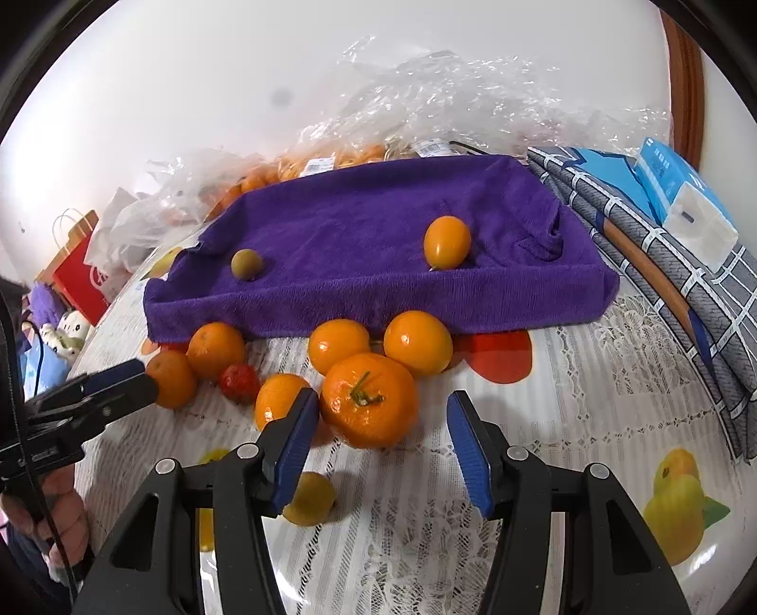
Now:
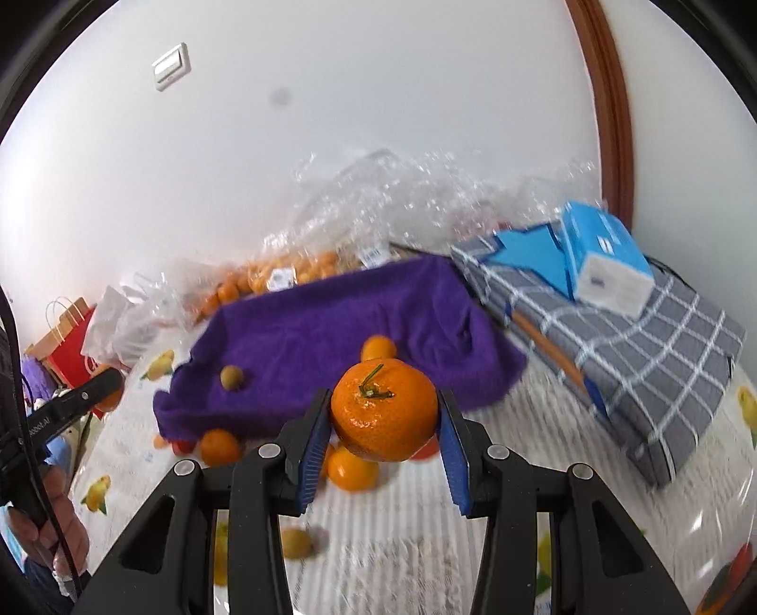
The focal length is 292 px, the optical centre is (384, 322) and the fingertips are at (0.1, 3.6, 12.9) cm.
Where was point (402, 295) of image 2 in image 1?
[469, 189]
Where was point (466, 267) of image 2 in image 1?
[544, 170]
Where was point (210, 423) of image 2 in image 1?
[212, 317]
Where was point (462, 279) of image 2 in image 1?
[540, 182]
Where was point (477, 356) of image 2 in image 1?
[570, 259]
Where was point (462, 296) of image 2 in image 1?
[548, 193]
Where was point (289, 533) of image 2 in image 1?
[307, 486]
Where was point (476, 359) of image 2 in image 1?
[574, 261]
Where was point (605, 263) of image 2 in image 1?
[699, 197]
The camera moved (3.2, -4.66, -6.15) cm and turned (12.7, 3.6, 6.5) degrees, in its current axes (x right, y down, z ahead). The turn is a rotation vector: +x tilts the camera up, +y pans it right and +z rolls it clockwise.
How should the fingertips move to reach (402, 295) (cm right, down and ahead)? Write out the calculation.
Match in image 1: (469, 189)
Lens distortion: too large to triangulate
Estimated depth ≈ 34.4 cm
Right of the camera = (x − centre x) × depth ÷ focal length = (402 − 384) × 34.4 ÷ 292 = 2.1 cm
Down from the camera = (y − centre y) × depth ÷ focal length = (295 − 322) × 34.4 ÷ 292 = -3.2 cm
Offset = (right, down, depth) − fingertips = (2.1, -3.2, 34.4) − (0.1, 3.6, 12.9) = (2.0, -6.8, 21.5) cm
Between the fingers? no
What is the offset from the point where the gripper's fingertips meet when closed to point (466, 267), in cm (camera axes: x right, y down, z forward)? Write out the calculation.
Match in image 1: (544, 170)
Lens distortion: too large to triangulate
Estimated depth ≈ 32.0 cm
Right of the camera ≈ 9.3 cm
Down from the camera ≈ -6.2 cm
Offset = (right, down, depth) − fingertips = (9.3, -6.2, 32.0) − (0.1, 3.6, 12.9) = (9.2, -9.8, 19.1) cm
Between the fingers? no
